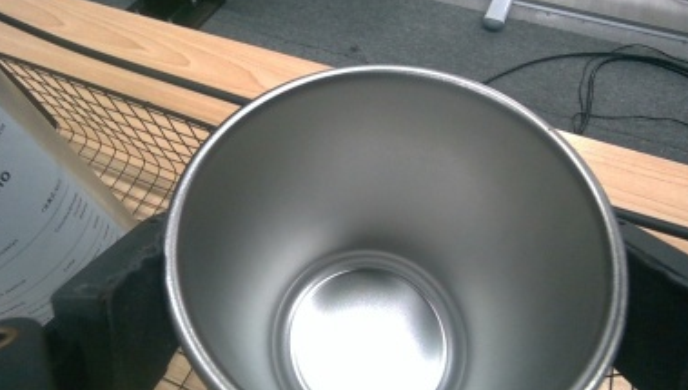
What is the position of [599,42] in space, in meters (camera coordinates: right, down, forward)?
(0.854, -0.509, 1.314)

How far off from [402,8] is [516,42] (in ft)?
1.365

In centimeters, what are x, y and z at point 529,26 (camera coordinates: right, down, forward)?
(64.0, -58.4, 136.4)

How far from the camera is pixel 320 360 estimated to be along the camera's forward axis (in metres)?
0.104

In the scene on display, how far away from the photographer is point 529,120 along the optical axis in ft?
0.266

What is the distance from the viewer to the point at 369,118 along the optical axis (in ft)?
0.304

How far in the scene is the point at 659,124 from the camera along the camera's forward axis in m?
1.129

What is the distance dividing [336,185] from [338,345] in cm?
4.4

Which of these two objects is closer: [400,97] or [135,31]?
[400,97]

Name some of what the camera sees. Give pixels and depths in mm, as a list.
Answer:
- shiny steel cup (387, 256): 118 mm
- white printed label (17, 209): 135 mm

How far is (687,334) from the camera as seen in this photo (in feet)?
0.200

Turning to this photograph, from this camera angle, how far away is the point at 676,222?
24.7cm

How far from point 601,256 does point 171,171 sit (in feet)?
0.860

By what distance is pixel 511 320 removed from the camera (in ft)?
0.288

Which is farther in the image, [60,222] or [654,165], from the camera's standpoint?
[654,165]

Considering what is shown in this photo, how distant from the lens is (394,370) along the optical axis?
0.335ft

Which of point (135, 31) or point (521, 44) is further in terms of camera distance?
point (521, 44)

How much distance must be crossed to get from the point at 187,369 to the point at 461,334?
16.2 centimetres
